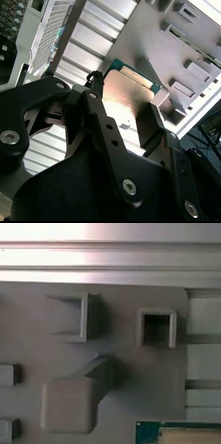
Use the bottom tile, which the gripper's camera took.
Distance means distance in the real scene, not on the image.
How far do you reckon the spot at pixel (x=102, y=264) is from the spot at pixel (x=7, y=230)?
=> In the real scene, the spot at pixel (x=102, y=264) and the spot at pixel (x=7, y=230) are separated by 8.9 centimetres, point to point.
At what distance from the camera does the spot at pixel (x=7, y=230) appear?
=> The estimated depth of the spot at pixel (x=7, y=230) from the camera is 40.2 centimetres.
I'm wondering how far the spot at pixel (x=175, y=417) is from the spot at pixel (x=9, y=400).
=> The estimated distance from the spot at pixel (x=175, y=417) to the spot at pixel (x=9, y=400) is 14.4 centimetres.
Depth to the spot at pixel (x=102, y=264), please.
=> As far as I can tell, the spot at pixel (x=102, y=264) is 39.1 centimetres from the camera.
